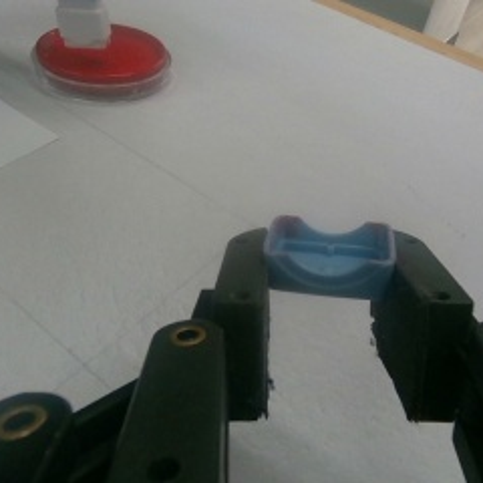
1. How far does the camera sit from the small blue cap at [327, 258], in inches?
3.7
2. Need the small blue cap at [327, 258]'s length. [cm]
2.7
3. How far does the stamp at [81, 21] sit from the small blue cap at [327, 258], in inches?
8.9
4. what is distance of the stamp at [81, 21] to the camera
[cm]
23.8
